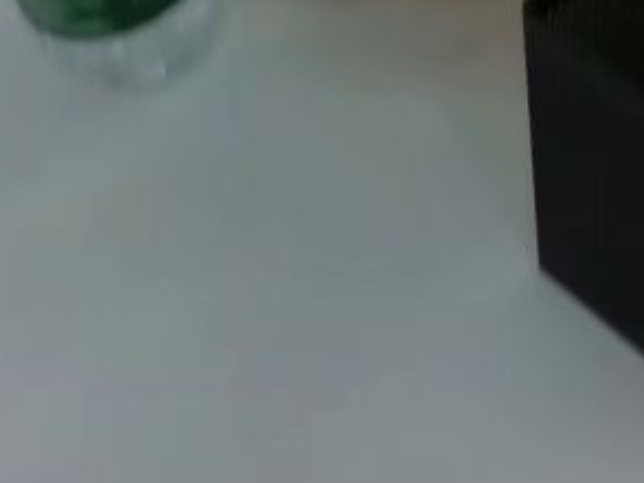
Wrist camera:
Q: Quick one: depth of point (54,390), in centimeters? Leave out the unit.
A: 37.4
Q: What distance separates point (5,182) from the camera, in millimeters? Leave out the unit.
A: 417
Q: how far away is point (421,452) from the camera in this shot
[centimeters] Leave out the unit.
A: 34.6
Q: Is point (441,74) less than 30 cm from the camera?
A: No
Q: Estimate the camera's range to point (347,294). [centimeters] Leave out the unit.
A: 37.5
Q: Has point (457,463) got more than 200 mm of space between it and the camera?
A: Yes
